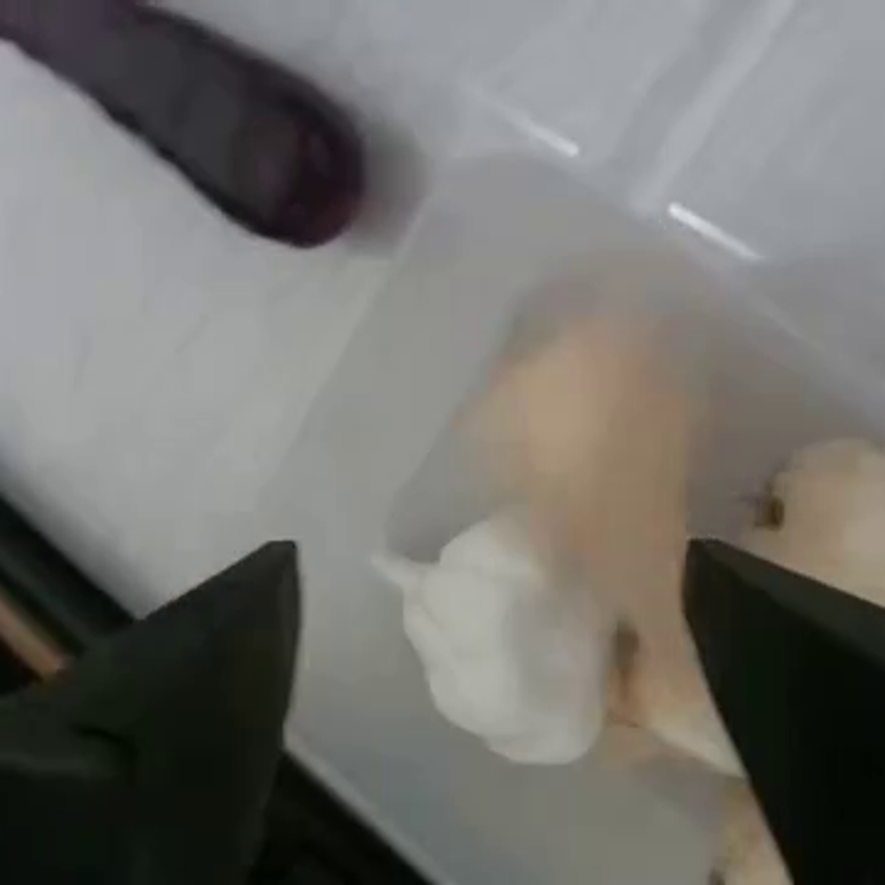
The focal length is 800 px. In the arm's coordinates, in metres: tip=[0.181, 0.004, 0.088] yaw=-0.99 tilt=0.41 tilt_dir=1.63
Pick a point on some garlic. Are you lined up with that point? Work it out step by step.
Garlic: at (512, 635)
Spot straight below the gripper: (599, 467)
Offset right in the picture ≈ -0.009 m
Offset up in the picture ≈ -0.026 m
Picture right, in the arm's axes = (cos(yaw), sin(yaw)) = (cos(-0.99), sin(-0.99)) = (0.549, -0.836)
Picture up, in the arm's axes = (-sin(yaw), cos(yaw)) = (0.836, 0.549)
Move = offset right × picture right + offset up × picture up = -0.009 × (0.549, -0.836) + (-0.026) × (0.836, 0.549) = (-0.027, -0.007) m
New position = tip + move = (0.181, 0.004) + (-0.027, -0.007) = (0.154, -0.003) m
Length of the move = √((-0.027)² + (-0.007)²) = 0.028 m
Lined up (within 0.02 m)? 0.028 ≥ 0.02, so no
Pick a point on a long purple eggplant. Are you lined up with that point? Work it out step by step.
Long purple eggplant: at (232, 119)
Spot straight below the gripper: (599, 467)
Offset right in the picture ≈ -0.076 m
Offset up in the picture ≈ 0.082 m
Picture right, in the arm's axes = (cos(yaw), sin(yaw)) = (cos(-0.99), sin(-0.99)) = (0.549, -0.836)
Picture up, in the arm's axes = (-sin(yaw), cos(yaw)) = (0.836, 0.549)
Move = offset right × picture right + offset up × picture up = -0.076 × (0.549, -0.836) + 0.082 × (0.836, 0.549) = (0.027, 0.109) m
New position = tip + move = (0.181, 0.004) + (0.027, 0.109) = (0.208, 0.113) m
Length of the move = √(0.027² + 0.109²) = 0.112 m
Lined up (within 0.02 m)? 0.112 ≥ 0.02, so no
